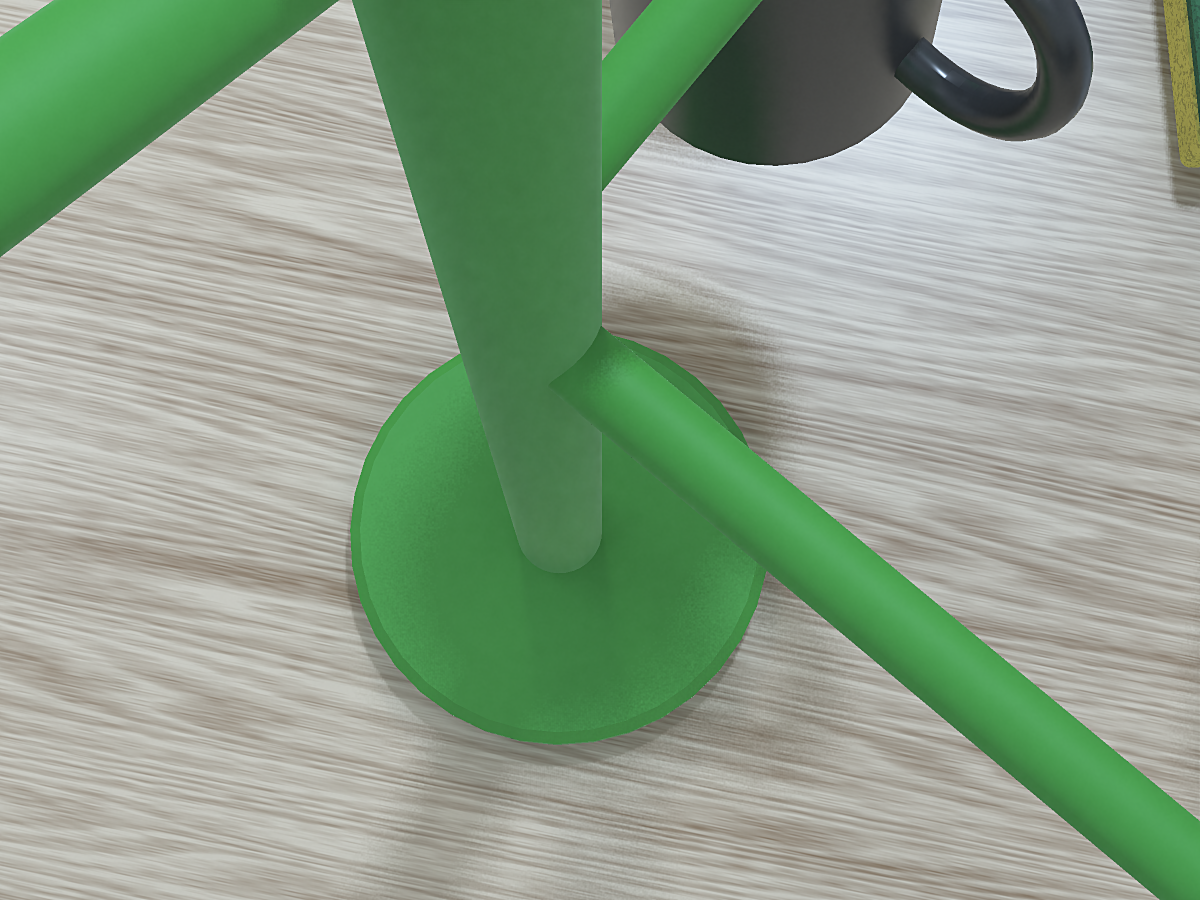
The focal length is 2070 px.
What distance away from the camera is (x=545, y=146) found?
0.205 metres

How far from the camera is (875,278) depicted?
1.910 feet

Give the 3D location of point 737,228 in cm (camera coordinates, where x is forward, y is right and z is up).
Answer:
(58.5, 3.9, 6.3)

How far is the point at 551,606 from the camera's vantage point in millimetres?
552

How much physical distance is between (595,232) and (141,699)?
34.3 centimetres

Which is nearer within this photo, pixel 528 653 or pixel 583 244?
pixel 583 244

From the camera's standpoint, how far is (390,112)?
8.13 inches

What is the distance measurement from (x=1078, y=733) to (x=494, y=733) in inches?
10.78

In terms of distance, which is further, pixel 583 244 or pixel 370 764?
pixel 370 764

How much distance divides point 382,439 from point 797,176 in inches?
5.50

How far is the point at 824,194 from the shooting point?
23.09 inches

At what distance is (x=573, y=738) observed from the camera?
54.8 centimetres

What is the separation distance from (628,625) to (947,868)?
0.107 m

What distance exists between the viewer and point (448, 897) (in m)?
0.553

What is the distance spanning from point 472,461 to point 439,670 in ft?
0.186

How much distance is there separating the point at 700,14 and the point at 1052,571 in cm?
33.6

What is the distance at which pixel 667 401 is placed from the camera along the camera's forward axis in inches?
12.13

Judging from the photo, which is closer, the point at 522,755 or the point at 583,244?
the point at 583,244

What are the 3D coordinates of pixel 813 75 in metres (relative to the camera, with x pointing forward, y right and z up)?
(0.399, 0.041, 0.072)

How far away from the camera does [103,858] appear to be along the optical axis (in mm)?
555

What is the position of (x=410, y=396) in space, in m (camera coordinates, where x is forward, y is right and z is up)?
(0.564, -0.052, 0.015)
